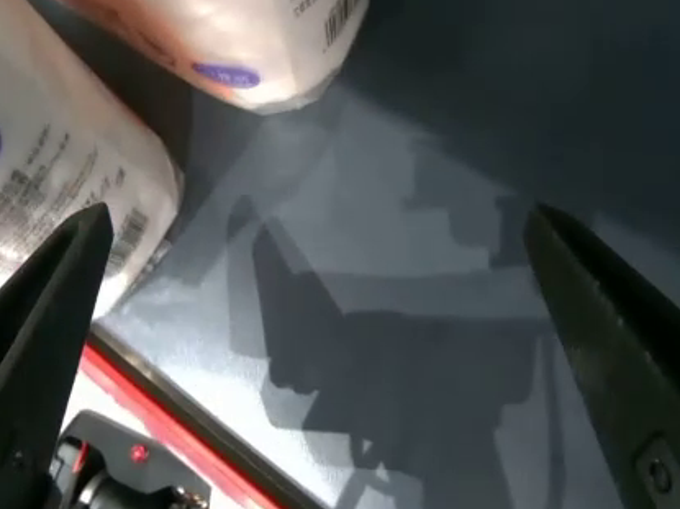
> I'd like the distance from the camera to the spot at pixel (x=385, y=149). [cm]
21.0 cm
> Who is nearer to the camera, the spot at pixel (x=118, y=43) or the spot at pixel (x=194, y=38)?
the spot at pixel (x=194, y=38)
> The spot at pixel (x=71, y=295): less than 5 cm from camera?
no
> how far away is the spot at pixel (x=118, y=43) from the spot at pixel (x=457, y=378)
[cm]
19.1 cm
> Would you say the spot at pixel (x=457, y=378) lies more than 30 cm from where the camera is?
no
> how far apart the spot at pixel (x=670, y=211) and the spot at pixel (x=71, y=295)
[cm]
20.1 cm
